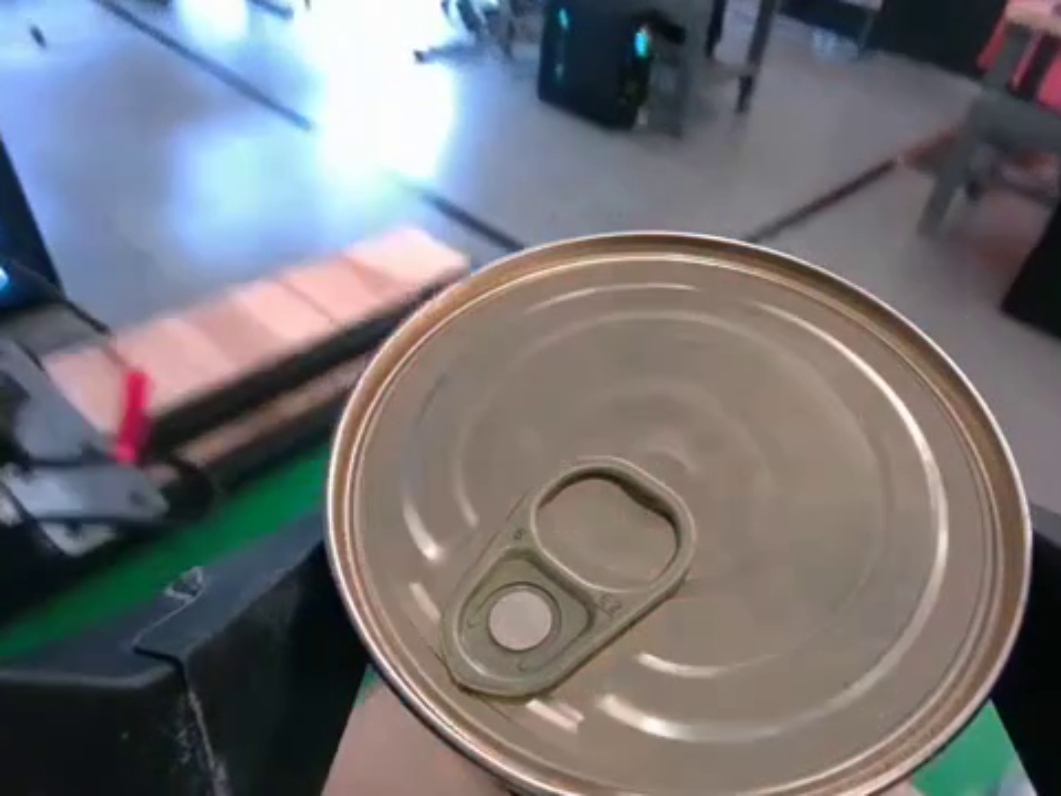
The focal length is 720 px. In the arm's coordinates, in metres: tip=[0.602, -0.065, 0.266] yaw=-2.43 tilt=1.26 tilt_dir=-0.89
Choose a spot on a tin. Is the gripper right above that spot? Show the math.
Tin: at (679, 520)
Spot straight below the gripper: (679, 521)
Gap right in the image: about -0.004 m
Gap up in the image: about -0.014 m
Image right, in the arm's axes = (cos(yaw), sin(yaw)) = (cos(-2.43), sin(-2.43)) = (-0.757, -0.653)
Image up, in the arm's axes = (-sin(yaw), cos(yaw)) = (0.653, -0.757)
Move = gap right * image right + gap up * image up = -0.004 * (-0.757, -0.653) + (-0.014) * (0.653, -0.757) = (-0.006, 0.013) m
Target = tip + move = (0.602, -0.065) + (-0.006, 0.013) = (0.596, -0.052) m
Distance to move = sqrt((-0.006)^2 + 0.013^2) = 0.014 m
Lined up (within 0.02 m)? 0.014 < 0.02, so yes
